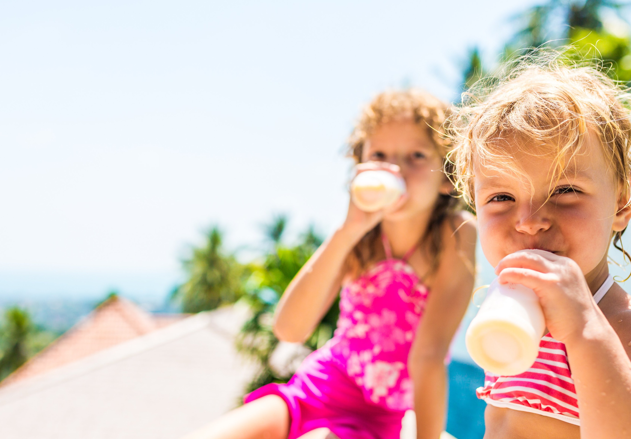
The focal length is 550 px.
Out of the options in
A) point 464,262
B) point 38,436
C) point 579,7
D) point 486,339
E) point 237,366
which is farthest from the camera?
point 579,7

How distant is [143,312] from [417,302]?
2658 centimetres

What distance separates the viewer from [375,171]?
2008 millimetres

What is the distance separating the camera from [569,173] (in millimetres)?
997

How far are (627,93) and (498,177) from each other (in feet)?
1.75

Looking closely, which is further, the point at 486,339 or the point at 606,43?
the point at 606,43

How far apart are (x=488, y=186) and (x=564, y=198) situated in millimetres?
141

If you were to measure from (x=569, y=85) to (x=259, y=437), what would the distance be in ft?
5.33

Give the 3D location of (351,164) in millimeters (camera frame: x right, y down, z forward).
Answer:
(169, -253, 2530)

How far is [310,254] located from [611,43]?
36.6 ft

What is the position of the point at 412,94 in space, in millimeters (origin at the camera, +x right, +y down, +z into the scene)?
(416, -532, 2337)

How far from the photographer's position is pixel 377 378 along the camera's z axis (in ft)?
7.22

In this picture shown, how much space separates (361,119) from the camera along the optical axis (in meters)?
2.45

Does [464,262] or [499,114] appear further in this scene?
[464,262]

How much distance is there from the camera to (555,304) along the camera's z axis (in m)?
0.80

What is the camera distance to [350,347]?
2.32m

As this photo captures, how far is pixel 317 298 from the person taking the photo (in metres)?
2.10

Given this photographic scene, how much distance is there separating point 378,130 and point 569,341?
5.19 ft

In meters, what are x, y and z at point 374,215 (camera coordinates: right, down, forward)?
(0.22, -0.02, 2.04)

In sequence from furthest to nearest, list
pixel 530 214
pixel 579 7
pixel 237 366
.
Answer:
pixel 579 7, pixel 237 366, pixel 530 214

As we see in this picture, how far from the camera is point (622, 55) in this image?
14621 millimetres

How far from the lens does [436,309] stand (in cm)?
212
